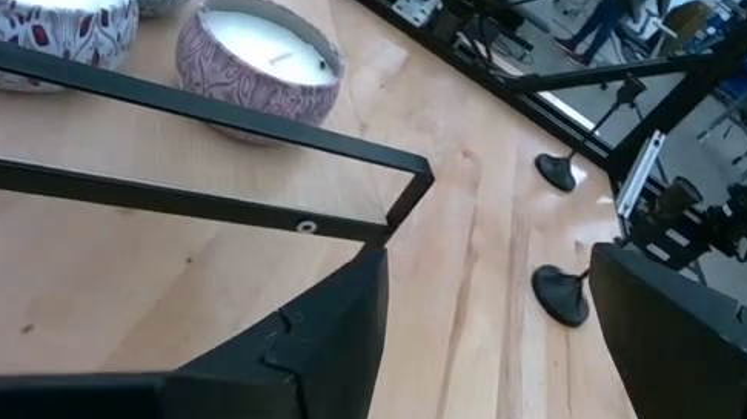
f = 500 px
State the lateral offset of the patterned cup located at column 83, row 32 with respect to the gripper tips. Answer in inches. 4.6 in left
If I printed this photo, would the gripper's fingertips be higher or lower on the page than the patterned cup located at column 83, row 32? lower
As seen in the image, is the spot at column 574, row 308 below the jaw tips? yes
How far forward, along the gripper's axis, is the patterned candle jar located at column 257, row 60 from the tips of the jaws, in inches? 3.6 in
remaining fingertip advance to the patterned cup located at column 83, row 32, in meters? 0.055 m
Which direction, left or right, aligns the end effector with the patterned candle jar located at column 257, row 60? left
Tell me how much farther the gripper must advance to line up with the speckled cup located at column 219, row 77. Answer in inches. 3.0 in
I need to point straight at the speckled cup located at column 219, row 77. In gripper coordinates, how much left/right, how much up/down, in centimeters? 8.7 cm left; 2.9 cm up
